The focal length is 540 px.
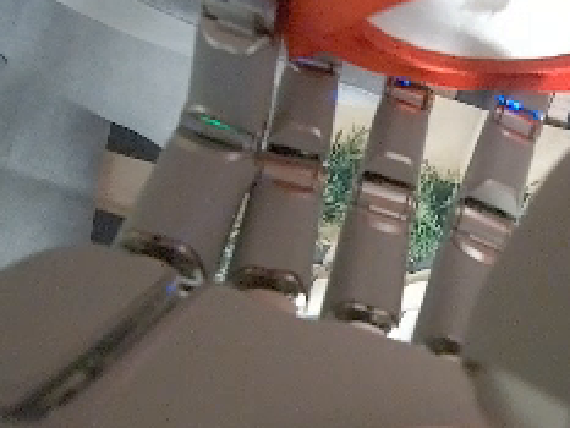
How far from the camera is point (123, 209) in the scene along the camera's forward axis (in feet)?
1.639

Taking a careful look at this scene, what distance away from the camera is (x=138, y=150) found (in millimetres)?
482

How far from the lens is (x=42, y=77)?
1.574 feet

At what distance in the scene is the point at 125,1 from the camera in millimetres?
447

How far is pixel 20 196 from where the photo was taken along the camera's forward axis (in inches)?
20.10

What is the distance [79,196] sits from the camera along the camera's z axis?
0.502m

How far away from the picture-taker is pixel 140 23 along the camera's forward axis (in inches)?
17.71
